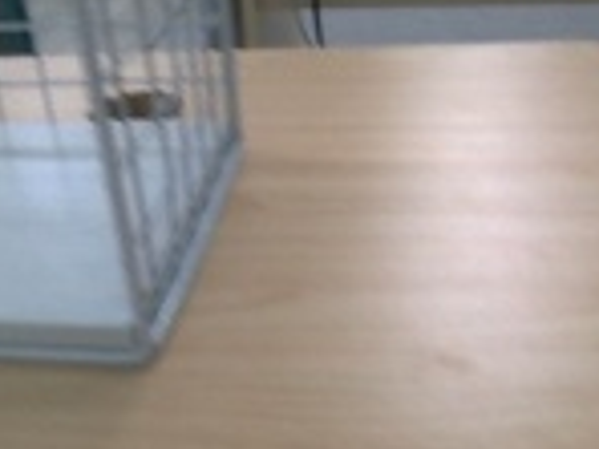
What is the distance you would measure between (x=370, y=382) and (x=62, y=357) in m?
0.10

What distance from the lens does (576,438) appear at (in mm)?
240

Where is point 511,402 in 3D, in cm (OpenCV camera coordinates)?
(6.1, 5.2, 25.4)

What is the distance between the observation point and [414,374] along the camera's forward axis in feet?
0.88

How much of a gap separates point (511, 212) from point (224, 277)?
4.52 inches

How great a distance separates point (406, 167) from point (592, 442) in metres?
0.17

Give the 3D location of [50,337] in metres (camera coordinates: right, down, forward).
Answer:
(-0.082, 0.037, 0.283)

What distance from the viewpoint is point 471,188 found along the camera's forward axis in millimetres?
366

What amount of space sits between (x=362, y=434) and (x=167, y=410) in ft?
0.20

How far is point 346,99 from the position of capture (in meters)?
0.46

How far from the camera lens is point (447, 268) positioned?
316 mm

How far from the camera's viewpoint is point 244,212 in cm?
36.4

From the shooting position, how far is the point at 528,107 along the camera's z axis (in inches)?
16.86

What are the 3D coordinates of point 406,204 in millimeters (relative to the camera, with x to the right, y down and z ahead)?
(43, -7, 358)

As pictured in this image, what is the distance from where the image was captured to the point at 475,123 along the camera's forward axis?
41.9 centimetres

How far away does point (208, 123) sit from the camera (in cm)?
37.5
